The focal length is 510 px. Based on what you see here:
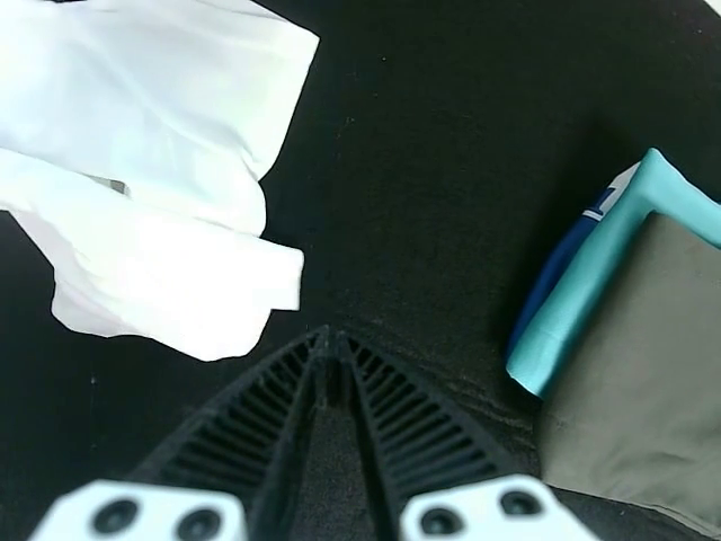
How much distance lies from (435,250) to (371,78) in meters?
0.107

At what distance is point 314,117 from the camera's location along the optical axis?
11.46 inches

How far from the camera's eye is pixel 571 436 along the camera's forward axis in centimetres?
26.4

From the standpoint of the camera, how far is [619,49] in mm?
320

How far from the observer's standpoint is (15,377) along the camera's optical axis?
0.267 m

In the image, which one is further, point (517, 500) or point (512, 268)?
point (512, 268)

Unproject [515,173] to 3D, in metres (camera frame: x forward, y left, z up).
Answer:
(0.310, -0.087, 0.060)

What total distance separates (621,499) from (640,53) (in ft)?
0.881

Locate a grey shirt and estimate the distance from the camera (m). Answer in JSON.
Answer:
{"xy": [642, 384], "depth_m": 0.261}

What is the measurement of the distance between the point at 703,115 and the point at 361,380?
33.2cm

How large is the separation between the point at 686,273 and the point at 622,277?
3.1cm

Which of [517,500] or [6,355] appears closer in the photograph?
[517,500]

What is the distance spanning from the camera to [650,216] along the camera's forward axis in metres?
0.258

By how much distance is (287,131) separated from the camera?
28.9cm

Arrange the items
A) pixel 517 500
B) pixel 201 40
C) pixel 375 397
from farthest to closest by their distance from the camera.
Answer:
pixel 201 40, pixel 375 397, pixel 517 500

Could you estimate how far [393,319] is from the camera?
298 millimetres

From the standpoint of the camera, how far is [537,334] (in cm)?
28.0

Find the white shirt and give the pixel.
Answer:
(148, 169)

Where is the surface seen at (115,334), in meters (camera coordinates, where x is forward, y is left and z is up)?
(0.269, 0.136, -0.033)
